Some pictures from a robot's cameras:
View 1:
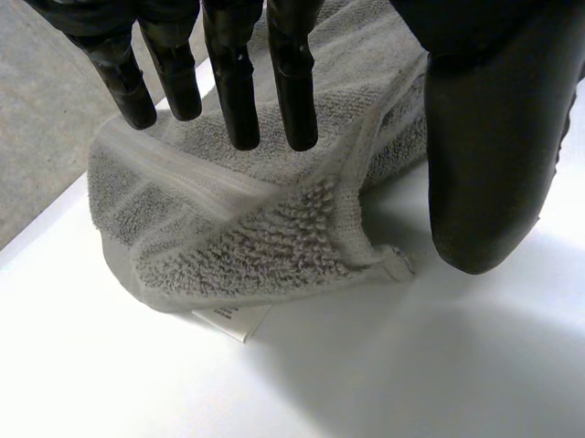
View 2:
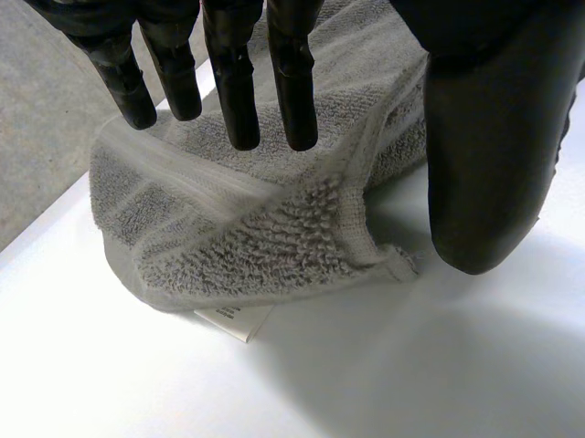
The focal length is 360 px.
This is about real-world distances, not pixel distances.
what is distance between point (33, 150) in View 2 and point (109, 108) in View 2 14.1 cm
